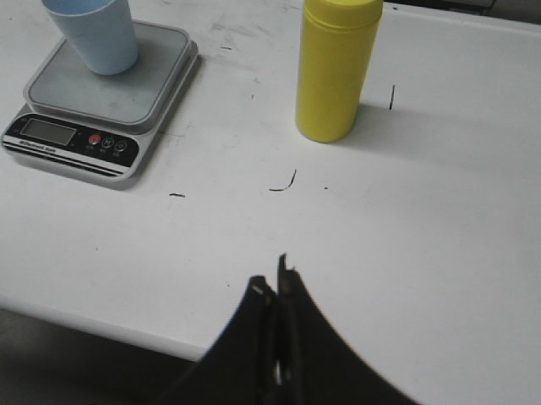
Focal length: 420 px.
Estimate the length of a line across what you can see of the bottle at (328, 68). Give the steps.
Physical size ≈ 5.9 cm
Edge pixels: (299, 66), (365, 72)
Size in pixels = √((365 - 299)² + (72 - 66)²) = 66 px
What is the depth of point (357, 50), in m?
0.336
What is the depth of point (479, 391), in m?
0.319
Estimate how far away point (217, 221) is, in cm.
39.7
